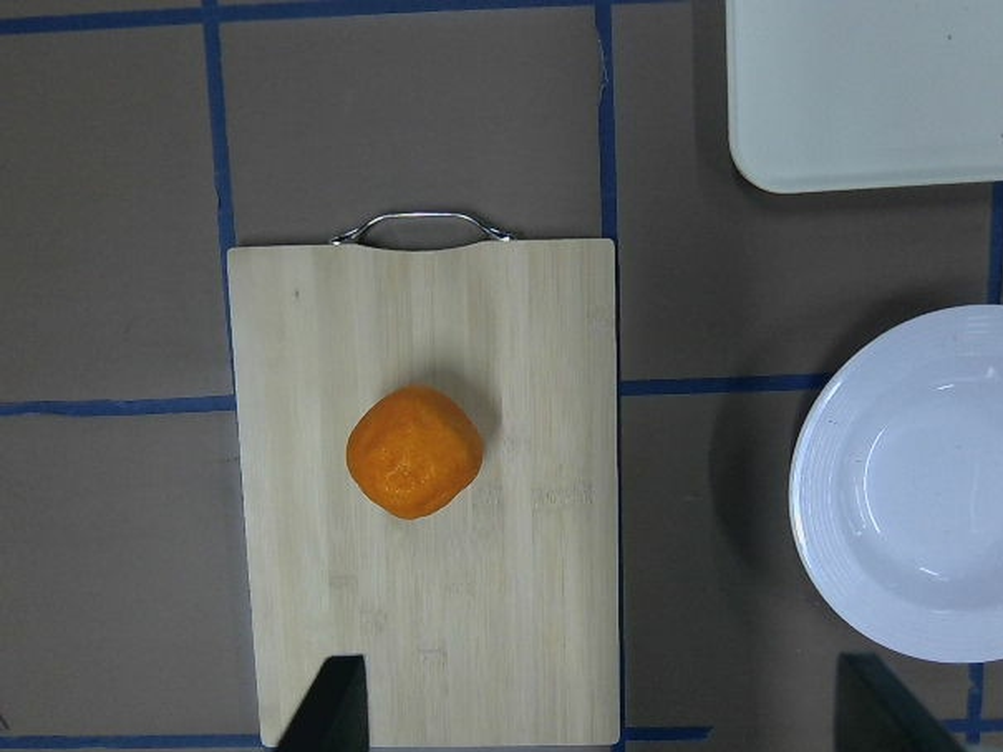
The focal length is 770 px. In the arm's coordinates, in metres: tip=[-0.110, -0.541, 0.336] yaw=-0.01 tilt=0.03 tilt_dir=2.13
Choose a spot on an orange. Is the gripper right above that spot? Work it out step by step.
Orange: pixel (416, 453)
Spot straight below the gripper: (568, 446)
Gap right in the picture: about -0.084 m
Gap up in the picture: about 0.008 m
Picture right, in the arm's axes = (cos(yaw), sin(yaw)) = (cos(-0.01), sin(-0.01)) = (1.000, -0.010)
Picture up, in the arm's axes = (-sin(yaw), cos(yaw)) = (0.010, 1.000)
Move = gap right * picture right + gap up * picture up = -0.084 * (1.000, -0.010) + 0.008 * (0.010, 1.000) = (-0.084, 0.009) m
New position = tip + move = (-0.110, -0.541) + (-0.084, 0.009) = (-0.194, -0.532) m
Distance to move = sqrt((-0.084)^2 + 0.009^2) = 0.084 m
Lined up (within 0.02 m)? 0.084 >= 0.02, so no
